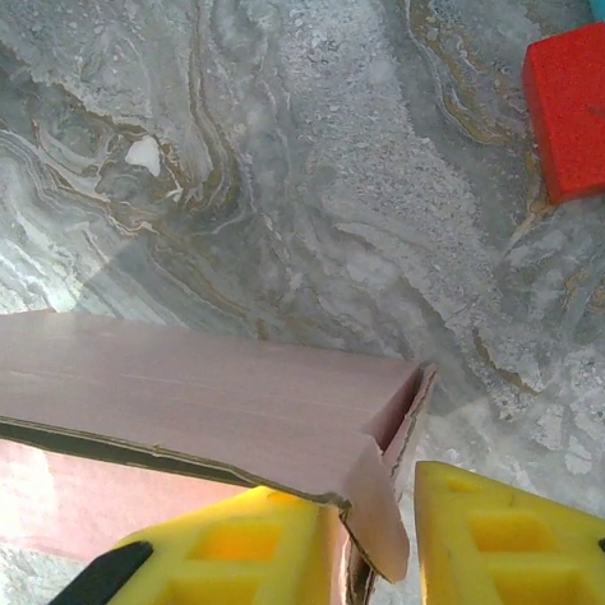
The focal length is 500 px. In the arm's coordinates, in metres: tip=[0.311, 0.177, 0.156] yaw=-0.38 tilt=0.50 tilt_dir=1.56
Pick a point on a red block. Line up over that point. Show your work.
Red block: at (575, 91)
Where the gripper would land: (430, 385)
Error right in the image: about 0.059 m
Error up in the image: about 0.115 m
Image right, in the arm's axes = (cos(yaw), sin(yaw)) = (cos(-0.38), sin(-0.38)) = (0.929, -0.371)
Image up, in the arm's axes = (-sin(yaw), cos(yaw)) = (0.371, 0.929)
Move = error right * image right + error up * image up = 0.059 * (0.929, -0.371) + 0.115 * (0.371, 0.929) = (0.097, 0.085) m
Goal = tip + move = (0.311, 0.177) + (0.097, 0.085) = (0.408, 0.262) m
Length of the move = sqrt(0.097^2 + 0.085^2) = 0.129 m
Lined up to begin with (within 0.02 m)? 0.129 >= 0.02, so no
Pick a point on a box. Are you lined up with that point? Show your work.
Box: at (106, 426)
Where the gripper would land: (430, 385)
Error right in the image: about -0.055 m
Error up in the image: about 0.010 m (measured parallel to the ground, though from here the point appears below the landing spot)
Image right, in the arm's axes = (cos(yaw), sin(yaw)) = (cos(-0.38), sin(-0.38)) = (0.929, -0.371)
Image up, in the arm's axes = (-sin(yaw), cos(yaw)) = (0.371, 0.929)
Move = error right * image right + error up * image up = -0.055 * (0.929, -0.371) + 0.010 * (0.371, 0.929) = (-0.047, 0.030) m
Goal = tip + move = (0.311, 0.177) + (-0.047, 0.030) = (0.264, 0.207) m
Length of the move = sqrt((-0.047)^2 + 0.030^2) = 0.056 m
Lined up (within 0.02 m)? 0.056 >= 0.02, so no
